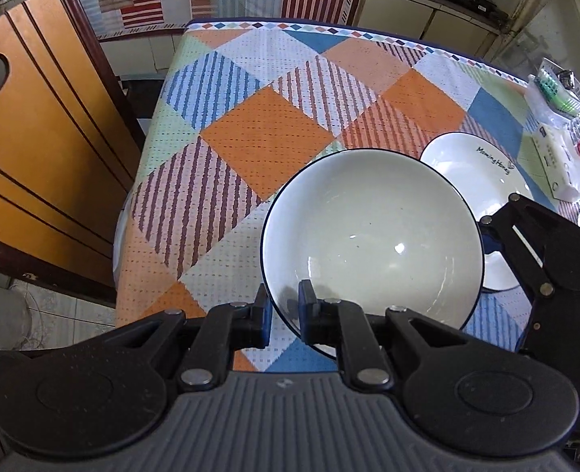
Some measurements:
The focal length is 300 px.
<question>Camera-to-spot at pixel 191,211 range?
(A) 0.30 m
(B) 0.58 m
(C) 0.16 m
(D) 1.11 m</question>
<answer>A</answer>
<question>Camera-to-spot at pixel 366,338 range?
(A) 0.14 m
(B) 0.08 m</question>
<answer>B</answer>
<question>Camera-to-spot at pixel 131,138 range?
(A) 0.29 m
(B) 0.16 m
(C) 0.52 m
(D) 0.94 m</question>
<answer>C</answer>
<question>Camera-to-spot at pixel 361,330 range?
(A) 0.16 m
(B) 0.08 m</question>
<answer>B</answer>
